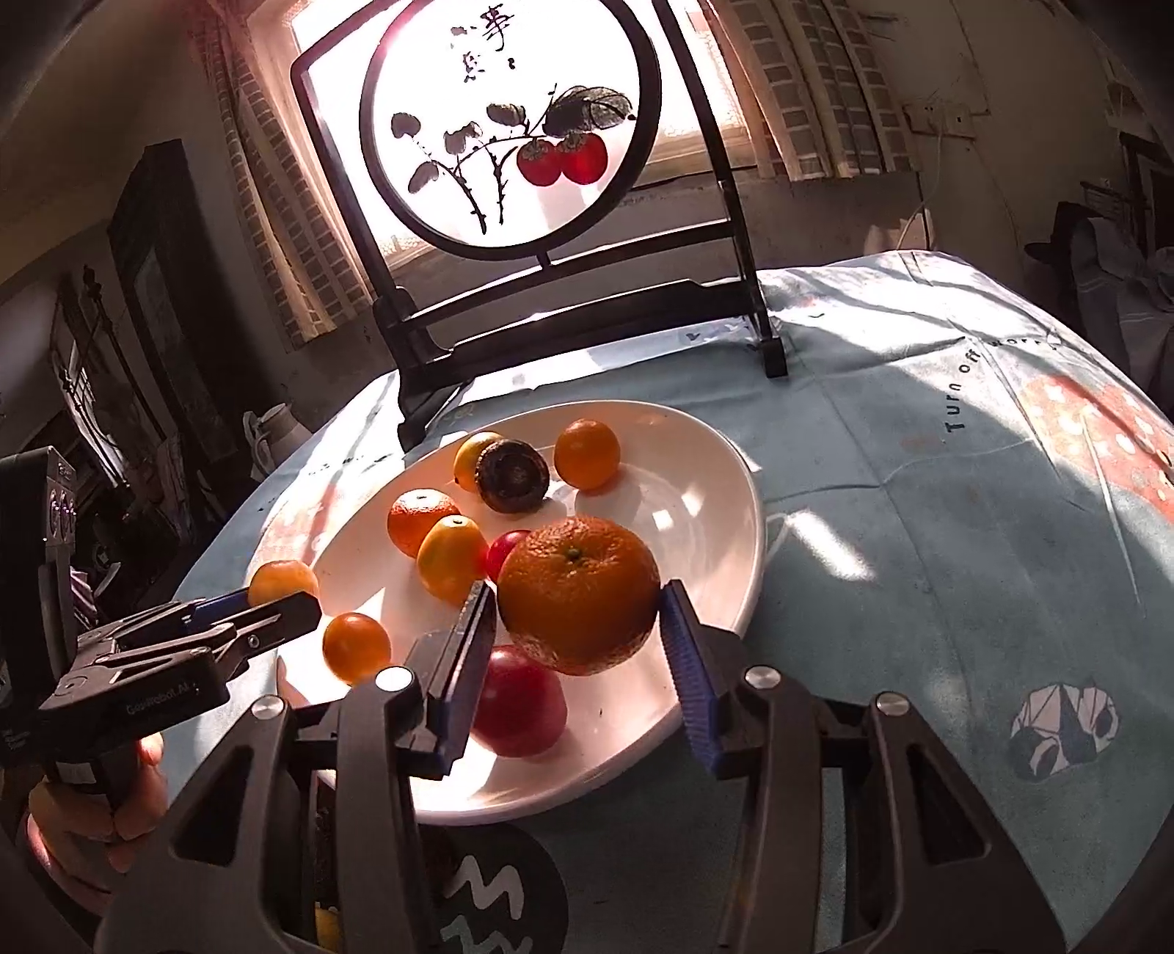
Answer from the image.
Question: What's the distance from my viewpoint to the red tomato at (519, 720) (cm)? Return JSON.
Answer: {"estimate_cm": 12.5}

Question: I need the width of the large orange at (580, 584). Give it in cm. Return JSON.
Answer: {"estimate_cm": 4.2}

Question: Camera-to-red apple at (585, 153) range (cm)? Return JSON.
Answer: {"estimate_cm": 28.6}

Question: Distance of the large orange at (580, 584) from the lens (cm)? Return JSON.
Answer: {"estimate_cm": 10.6}

